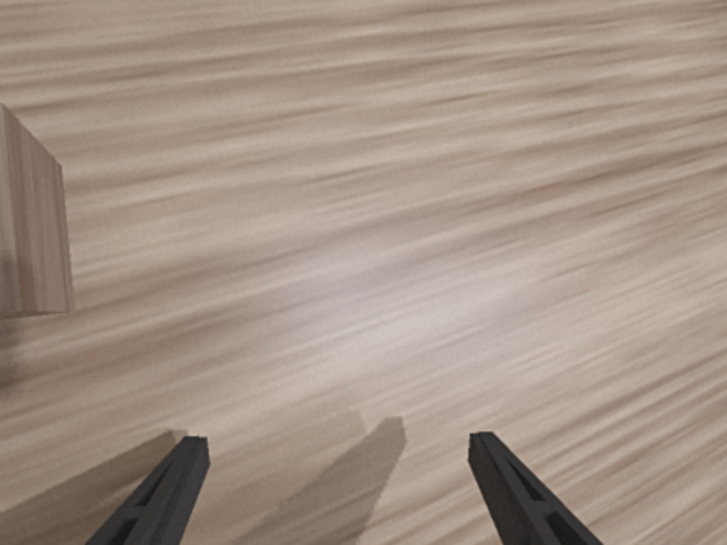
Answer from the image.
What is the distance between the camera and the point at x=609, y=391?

18.2 cm.

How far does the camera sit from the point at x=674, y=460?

19.0 cm.

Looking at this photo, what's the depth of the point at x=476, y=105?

17.1 cm.

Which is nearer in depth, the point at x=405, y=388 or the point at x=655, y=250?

The point at x=405, y=388.

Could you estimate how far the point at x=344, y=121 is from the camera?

15.1 cm.

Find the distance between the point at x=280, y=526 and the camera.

13.3 cm.

